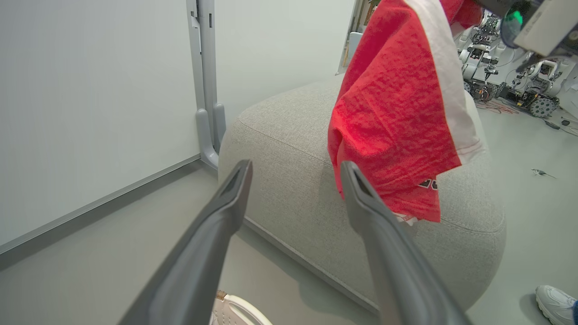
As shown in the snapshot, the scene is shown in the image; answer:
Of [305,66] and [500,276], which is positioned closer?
[500,276]

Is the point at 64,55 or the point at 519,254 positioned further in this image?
the point at 519,254

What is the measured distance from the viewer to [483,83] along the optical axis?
7.760ft

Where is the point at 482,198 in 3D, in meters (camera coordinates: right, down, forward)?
(0.299, 0.043, 0.329)

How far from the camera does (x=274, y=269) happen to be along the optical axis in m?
0.568

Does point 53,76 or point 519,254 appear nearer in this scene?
point 53,76

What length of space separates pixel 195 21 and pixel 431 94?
2.097 ft

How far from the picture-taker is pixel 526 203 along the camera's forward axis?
3.105ft

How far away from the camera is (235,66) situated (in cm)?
75.6

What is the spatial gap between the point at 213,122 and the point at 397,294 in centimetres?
81.5

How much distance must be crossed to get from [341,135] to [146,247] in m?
0.586

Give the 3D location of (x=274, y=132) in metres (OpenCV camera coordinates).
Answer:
(-0.032, -0.081, 0.447)

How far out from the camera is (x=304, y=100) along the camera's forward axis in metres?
0.543

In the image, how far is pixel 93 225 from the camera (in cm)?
58.7

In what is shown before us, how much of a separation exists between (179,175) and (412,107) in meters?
0.795

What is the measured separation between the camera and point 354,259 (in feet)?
1.276

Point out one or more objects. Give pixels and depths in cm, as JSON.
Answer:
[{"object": "hanging garment", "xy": [397, 113], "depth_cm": 23.1}, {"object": "seat", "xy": [280, 136], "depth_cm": 43.9}]

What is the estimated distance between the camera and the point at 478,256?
0.298 metres
